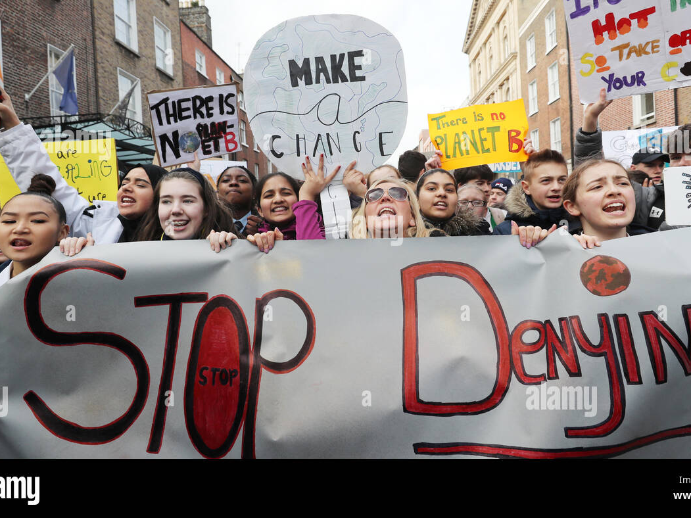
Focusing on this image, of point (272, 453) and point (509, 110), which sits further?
point (509, 110)

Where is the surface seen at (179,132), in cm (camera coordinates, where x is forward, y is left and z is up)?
(394, 127, 97)

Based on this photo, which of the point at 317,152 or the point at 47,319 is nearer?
the point at 47,319

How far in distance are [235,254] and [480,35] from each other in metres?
38.1

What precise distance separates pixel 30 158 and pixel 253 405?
240cm

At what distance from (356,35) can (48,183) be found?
1985mm

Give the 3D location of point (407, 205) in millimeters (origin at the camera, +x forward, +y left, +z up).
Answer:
(2574, -320, 274)

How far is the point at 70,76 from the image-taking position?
33.9ft

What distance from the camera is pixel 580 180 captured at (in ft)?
7.57

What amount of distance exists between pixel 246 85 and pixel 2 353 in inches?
62.1

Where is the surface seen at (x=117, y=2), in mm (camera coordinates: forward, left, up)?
(16068, 7070, 7958)

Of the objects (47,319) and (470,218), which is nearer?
(47,319)

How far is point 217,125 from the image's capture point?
156 inches

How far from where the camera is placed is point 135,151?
48.1ft

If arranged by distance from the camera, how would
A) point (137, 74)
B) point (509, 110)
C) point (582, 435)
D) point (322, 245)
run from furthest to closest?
point (137, 74) → point (509, 110) → point (322, 245) → point (582, 435)

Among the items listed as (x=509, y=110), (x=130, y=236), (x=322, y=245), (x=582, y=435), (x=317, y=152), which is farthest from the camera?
(x=509, y=110)

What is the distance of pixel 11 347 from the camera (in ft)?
6.52

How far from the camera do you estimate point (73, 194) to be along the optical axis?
129 inches

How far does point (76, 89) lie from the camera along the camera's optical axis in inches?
549

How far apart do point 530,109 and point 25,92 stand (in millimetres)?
20657

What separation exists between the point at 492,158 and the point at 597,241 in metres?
3.57

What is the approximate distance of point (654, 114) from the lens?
15082 mm

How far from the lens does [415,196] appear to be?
264cm
